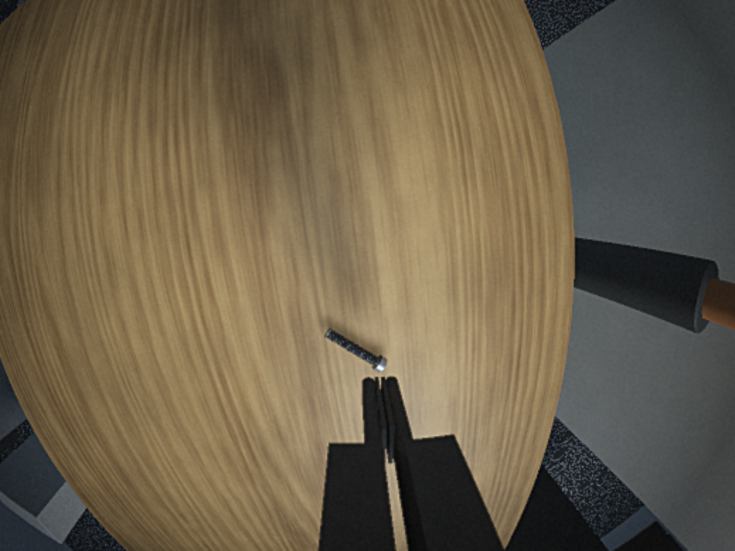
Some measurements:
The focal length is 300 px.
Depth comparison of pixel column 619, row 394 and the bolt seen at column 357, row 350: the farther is pixel column 619, row 394.
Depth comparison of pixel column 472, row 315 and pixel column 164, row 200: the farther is pixel column 472, row 315.
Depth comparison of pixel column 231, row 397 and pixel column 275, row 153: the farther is pixel column 231, row 397.
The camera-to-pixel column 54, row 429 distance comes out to 16 cm.
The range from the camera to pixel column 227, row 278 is 15 cm.
